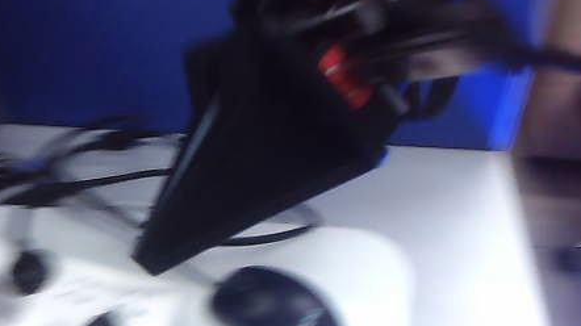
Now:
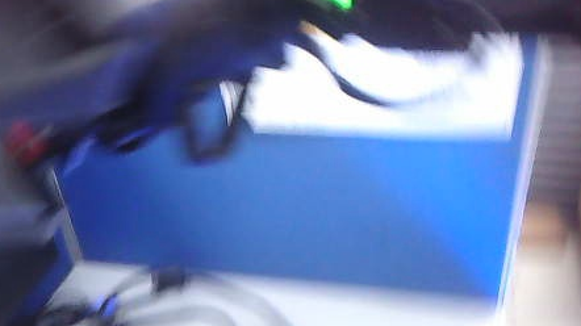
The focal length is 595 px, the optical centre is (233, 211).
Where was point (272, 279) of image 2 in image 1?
hidden
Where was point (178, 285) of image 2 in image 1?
[130, 141]
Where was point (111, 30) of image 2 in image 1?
moved
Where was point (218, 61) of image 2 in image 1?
moved
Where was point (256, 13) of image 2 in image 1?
moved
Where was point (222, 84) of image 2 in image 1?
moved
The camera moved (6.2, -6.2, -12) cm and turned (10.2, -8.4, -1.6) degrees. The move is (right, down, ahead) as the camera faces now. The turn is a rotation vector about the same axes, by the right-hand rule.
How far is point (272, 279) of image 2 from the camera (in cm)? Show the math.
Same point in image 1: hidden, so can't triangulate
Depth by eye ~ 82.8 cm
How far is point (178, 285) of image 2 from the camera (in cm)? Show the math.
Same point in image 1: (130, 141)
Lens distortion: small
With the camera's turn undone = (130, 141) rotated by (-10.2, 8.4, 1.6) degrees = (219, 246)
Disparity in x = 219 - 178 = 41 px
Pixels from centre = 219 - 233 = -14 px
Depth = (focal length * move right - pixels from centre * move ahead) / disparity = (595 * 6.2 - (-14) * (-12)) / 41 = (3689 - 168) / 41 = 3521 / 41 = 85.9 cm
